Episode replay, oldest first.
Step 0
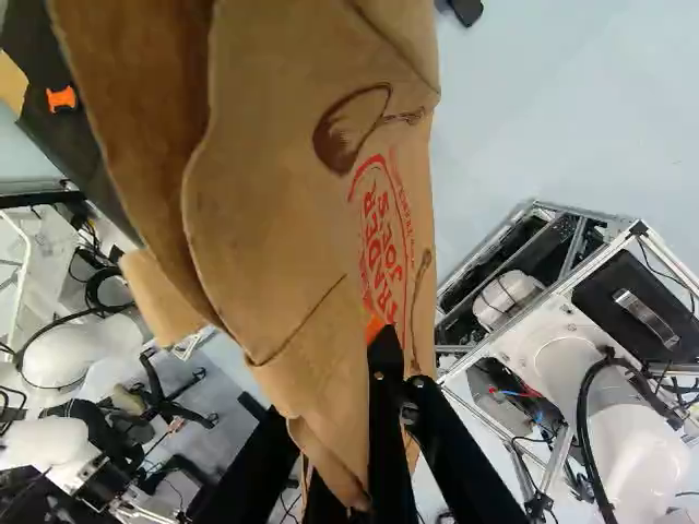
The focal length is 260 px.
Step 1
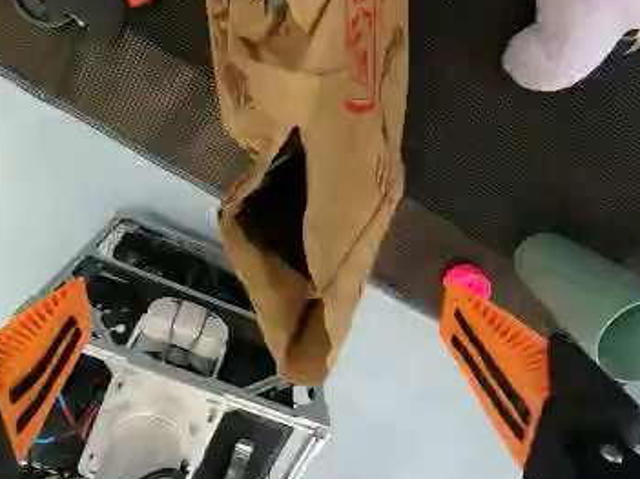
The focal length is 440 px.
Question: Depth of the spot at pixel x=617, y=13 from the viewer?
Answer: ~37.4 centimetres

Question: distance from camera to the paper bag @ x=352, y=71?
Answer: ~28.0 centimetres

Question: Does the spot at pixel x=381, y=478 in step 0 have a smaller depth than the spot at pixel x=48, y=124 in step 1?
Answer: yep

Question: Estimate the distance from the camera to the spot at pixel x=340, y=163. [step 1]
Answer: ~24.4 centimetres

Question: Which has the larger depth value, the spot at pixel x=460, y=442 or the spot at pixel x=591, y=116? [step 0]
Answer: the spot at pixel x=591, y=116

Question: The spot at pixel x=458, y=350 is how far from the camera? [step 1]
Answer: ~17.8 centimetres

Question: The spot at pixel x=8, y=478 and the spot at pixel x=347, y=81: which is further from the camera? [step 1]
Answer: the spot at pixel x=347, y=81

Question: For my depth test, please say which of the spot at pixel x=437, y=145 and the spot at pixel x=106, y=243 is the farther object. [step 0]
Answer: the spot at pixel x=437, y=145

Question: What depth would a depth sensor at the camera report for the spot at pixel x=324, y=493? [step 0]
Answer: ~8.3 centimetres

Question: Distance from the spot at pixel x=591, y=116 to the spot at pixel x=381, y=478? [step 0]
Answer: ~124.8 centimetres

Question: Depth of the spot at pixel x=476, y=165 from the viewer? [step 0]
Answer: ~98.5 centimetres

